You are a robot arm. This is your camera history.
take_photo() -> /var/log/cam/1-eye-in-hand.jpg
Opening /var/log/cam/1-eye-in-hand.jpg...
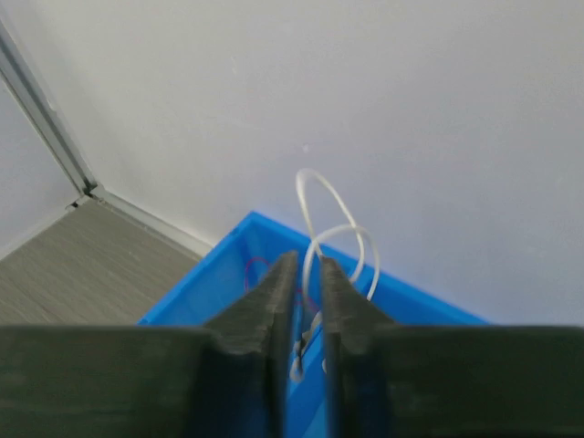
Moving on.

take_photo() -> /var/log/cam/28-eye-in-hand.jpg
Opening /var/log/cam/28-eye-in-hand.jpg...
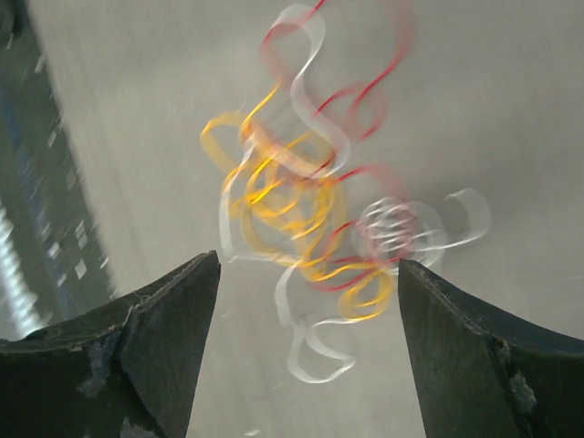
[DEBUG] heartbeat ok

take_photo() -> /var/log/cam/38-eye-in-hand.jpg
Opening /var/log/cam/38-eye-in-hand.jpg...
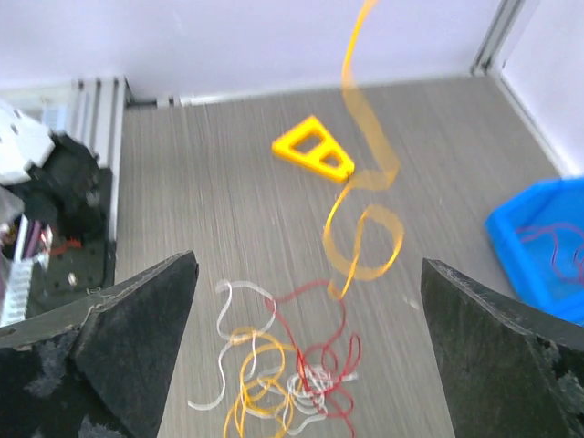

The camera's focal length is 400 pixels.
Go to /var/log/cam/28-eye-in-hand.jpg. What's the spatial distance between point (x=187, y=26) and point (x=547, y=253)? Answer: The vector from point (x=187, y=26) to point (x=547, y=253) has a length of 0.337 m.
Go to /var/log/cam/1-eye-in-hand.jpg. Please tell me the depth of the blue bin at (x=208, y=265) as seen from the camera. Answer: The camera sees the blue bin at (x=208, y=265) at a depth of 0.422 m.
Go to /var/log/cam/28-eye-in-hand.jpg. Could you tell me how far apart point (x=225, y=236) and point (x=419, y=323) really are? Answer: The real-world distance between point (x=225, y=236) and point (x=419, y=323) is approximately 0.250 m.
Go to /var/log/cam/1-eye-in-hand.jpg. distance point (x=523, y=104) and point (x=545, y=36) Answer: Taking depth into account, point (x=523, y=104) and point (x=545, y=36) are 0.037 m apart.
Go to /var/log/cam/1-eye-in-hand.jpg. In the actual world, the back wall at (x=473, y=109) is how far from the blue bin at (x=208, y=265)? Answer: The vector from the back wall at (x=473, y=109) to the blue bin at (x=208, y=265) has a length of 0.297 m.
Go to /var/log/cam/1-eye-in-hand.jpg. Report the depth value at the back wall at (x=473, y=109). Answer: The camera depth at the back wall at (x=473, y=109) is 0.231 m.
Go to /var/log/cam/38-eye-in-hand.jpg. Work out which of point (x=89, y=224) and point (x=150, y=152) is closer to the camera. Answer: Between point (x=89, y=224) and point (x=150, y=152), the one closer to the camera is point (x=89, y=224).
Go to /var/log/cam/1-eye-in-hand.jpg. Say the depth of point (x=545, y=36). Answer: From the lens, point (x=545, y=36) is about 0.186 m away.
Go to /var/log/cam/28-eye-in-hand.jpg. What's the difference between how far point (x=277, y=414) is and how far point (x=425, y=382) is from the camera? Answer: The depth offset of point (x=277, y=414) relative to point (x=425, y=382) is 0.237 m.
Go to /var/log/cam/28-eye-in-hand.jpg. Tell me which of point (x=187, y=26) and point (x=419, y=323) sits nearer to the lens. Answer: Of point (x=419, y=323) and point (x=187, y=26), the one nearer the lens is point (x=419, y=323).
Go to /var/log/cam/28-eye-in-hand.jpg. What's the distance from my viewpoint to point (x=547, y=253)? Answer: Point (x=547, y=253) has a depth from the camera of 0.272 m.
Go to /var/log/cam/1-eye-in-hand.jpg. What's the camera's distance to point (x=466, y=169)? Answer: Seen from the camera, point (x=466, y=169) lies at a depth of 0.258 m.
